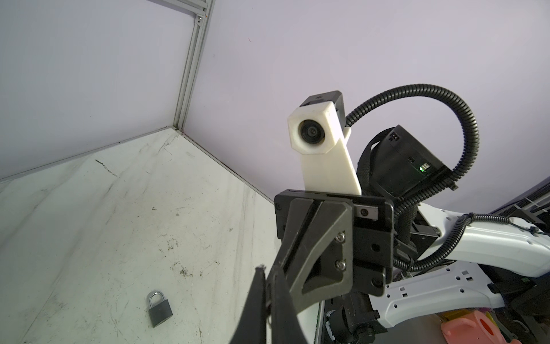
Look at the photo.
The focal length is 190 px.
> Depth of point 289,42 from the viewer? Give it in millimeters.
554
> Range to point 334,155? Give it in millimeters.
158
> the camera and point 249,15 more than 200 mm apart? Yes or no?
yes
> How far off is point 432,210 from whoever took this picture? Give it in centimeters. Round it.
27
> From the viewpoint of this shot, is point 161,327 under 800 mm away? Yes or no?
yes
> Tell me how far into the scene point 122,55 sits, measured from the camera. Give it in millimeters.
463
